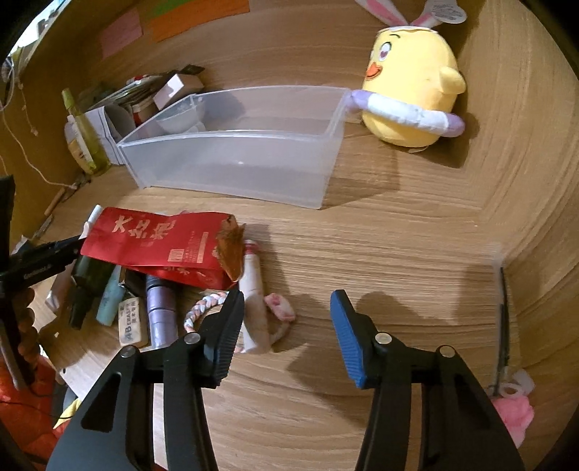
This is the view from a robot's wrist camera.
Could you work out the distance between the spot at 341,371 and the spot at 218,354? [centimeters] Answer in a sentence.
I'd say 8.3 cm.
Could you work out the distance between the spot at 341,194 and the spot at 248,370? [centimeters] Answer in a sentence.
I'd say 17.3 cm.
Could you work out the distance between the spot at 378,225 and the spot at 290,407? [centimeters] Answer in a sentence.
I'd say 15.5 cm.
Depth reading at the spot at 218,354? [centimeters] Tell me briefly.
Roughly 6.8 cm from the viewpoint.
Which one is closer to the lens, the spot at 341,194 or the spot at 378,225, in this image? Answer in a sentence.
That's the spot at 378,225.
